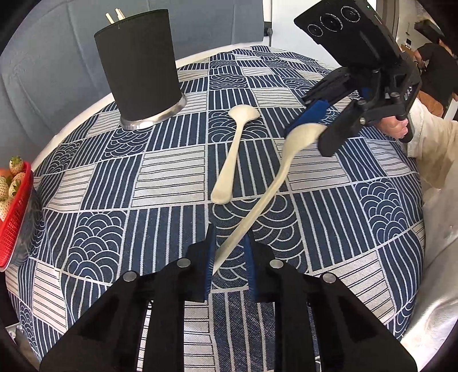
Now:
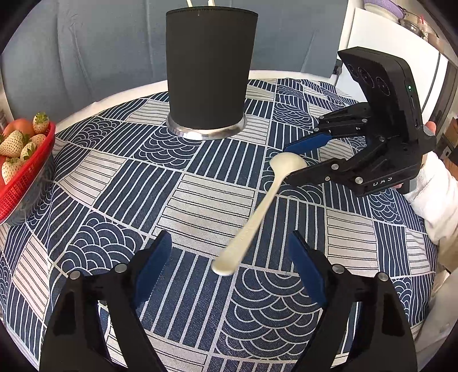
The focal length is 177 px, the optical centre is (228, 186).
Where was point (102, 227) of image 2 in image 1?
[91, 220]
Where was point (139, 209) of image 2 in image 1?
[117, 193]
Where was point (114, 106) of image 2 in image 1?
[73, 131]
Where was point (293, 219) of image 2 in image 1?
[243, 154]
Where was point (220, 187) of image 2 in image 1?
[175, 152]
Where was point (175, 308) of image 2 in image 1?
[165, 257]
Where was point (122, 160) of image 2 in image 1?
[93, 166]
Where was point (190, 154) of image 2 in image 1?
[146, 138]
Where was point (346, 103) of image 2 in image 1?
[281, 57]
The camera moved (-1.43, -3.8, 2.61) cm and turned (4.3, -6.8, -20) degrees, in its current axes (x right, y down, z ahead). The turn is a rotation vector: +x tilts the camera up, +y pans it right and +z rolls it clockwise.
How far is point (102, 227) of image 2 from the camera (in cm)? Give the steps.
In image 1: (91, 220)
Lens distortion: too large to triangulate
Estimated depth ≈ 12.5 cm
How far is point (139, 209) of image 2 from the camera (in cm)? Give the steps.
In image 1: (117, 193)
Lens distortion: too large to triangulate
Estimated depth ≈ 14.3 cm
